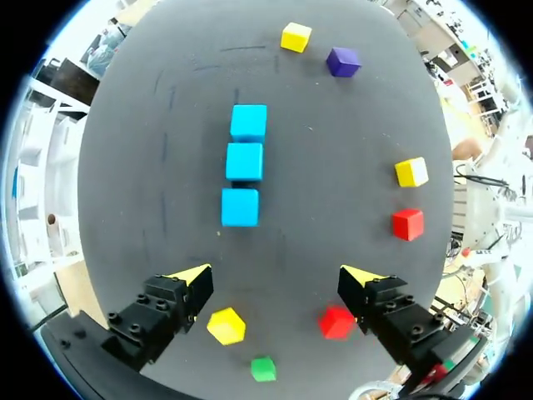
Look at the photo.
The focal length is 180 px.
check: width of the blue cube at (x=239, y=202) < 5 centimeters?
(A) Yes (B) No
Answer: A
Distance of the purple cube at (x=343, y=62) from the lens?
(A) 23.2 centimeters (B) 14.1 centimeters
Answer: B
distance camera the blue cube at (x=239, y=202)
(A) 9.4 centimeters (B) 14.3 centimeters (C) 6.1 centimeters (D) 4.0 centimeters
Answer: B
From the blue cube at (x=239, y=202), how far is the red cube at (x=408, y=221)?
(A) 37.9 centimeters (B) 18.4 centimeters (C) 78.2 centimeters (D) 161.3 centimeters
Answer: B
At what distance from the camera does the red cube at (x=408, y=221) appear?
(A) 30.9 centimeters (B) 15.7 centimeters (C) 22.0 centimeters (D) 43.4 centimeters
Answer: B
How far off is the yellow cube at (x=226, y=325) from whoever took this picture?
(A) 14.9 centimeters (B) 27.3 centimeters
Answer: A
